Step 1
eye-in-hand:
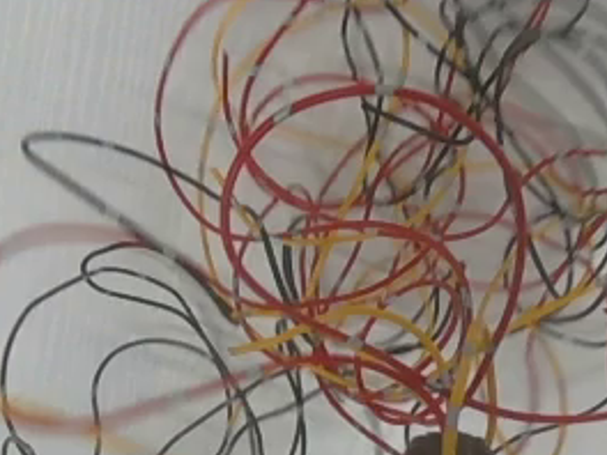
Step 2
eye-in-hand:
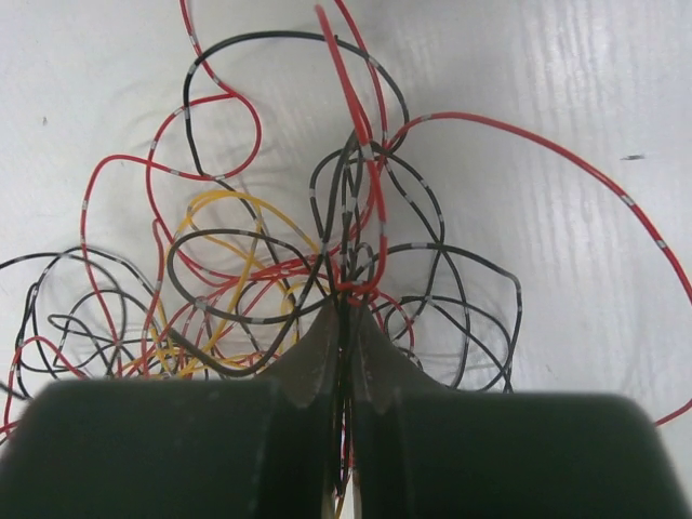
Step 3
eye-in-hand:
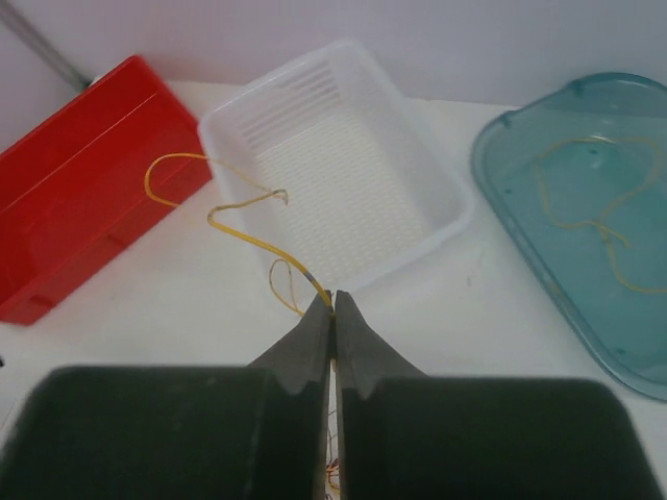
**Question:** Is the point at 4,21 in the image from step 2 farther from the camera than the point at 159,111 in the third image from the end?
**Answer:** no

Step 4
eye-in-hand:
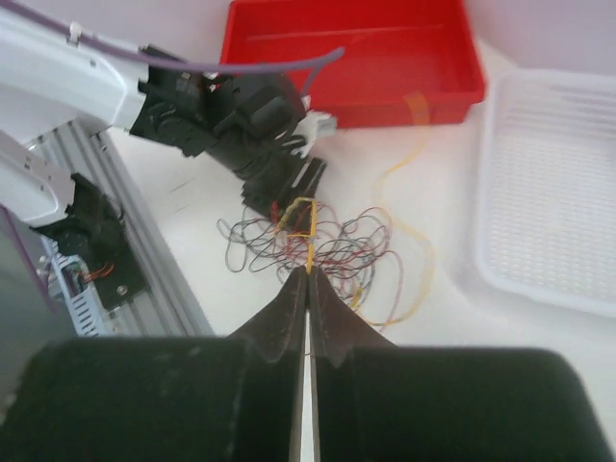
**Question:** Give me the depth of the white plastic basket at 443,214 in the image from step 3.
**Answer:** 0.537 m

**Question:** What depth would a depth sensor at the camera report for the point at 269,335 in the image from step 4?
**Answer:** 0.081 m

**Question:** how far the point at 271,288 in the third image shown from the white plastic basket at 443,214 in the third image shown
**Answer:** 0.263 m

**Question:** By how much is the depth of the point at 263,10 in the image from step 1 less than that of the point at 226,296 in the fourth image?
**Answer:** 0.257 m

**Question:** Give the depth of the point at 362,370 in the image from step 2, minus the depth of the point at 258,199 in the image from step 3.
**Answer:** -0.523 m

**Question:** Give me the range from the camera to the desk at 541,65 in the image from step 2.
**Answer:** 0.126 m

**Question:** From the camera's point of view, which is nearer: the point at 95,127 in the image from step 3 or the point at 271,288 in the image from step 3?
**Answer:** the point at 271,288 in the image from step 3

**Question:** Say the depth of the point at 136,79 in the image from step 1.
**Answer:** 0.299 m

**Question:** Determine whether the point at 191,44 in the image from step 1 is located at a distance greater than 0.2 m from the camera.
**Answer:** yes

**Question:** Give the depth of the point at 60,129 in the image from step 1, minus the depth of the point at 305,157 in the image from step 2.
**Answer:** 0.147 m

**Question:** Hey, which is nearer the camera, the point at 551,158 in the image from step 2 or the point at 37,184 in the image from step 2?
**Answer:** the point at 551,158 in the image from step 2

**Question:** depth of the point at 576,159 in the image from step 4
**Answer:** 0.592 m

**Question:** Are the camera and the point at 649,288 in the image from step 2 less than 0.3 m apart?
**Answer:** yes

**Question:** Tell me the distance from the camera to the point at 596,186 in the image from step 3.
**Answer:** 0.541 m

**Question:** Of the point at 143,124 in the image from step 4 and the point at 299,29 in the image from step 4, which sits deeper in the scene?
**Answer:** the point at 299,29 in the image from step 4

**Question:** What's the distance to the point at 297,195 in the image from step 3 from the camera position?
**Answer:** 0.627 m

